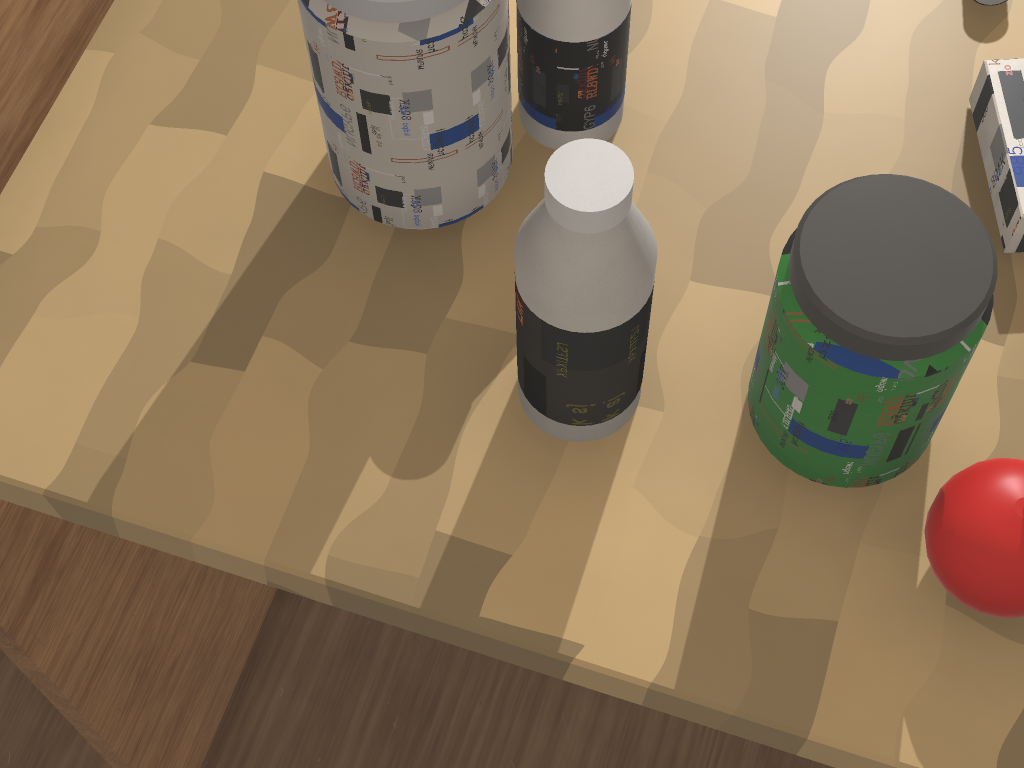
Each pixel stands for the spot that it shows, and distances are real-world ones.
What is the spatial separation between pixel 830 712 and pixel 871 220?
0.610 ft

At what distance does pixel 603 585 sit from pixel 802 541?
3.22 inches

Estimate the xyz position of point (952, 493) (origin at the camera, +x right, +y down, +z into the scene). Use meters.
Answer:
(0.165, 0.041, 0.591)

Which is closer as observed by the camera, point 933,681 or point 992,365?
point 933,681

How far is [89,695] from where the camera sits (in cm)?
99.3

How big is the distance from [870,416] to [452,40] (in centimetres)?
20.8

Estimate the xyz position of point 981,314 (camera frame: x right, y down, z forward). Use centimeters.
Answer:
(16.2, -2.4, 54.6)

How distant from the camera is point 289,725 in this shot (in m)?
1.286

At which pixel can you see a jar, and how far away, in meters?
(870,328), 0.539 meters

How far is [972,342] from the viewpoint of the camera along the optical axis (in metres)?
0.557

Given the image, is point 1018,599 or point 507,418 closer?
point 1018,599

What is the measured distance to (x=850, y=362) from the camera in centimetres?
55.3

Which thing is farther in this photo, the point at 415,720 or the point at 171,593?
the point at 415,720

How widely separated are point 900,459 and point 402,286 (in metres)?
0.223

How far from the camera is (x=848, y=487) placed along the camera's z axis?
2.080 ft

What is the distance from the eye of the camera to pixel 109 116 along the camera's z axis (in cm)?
73.5

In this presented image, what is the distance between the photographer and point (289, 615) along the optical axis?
52.35 inches

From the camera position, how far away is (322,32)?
1.962ft
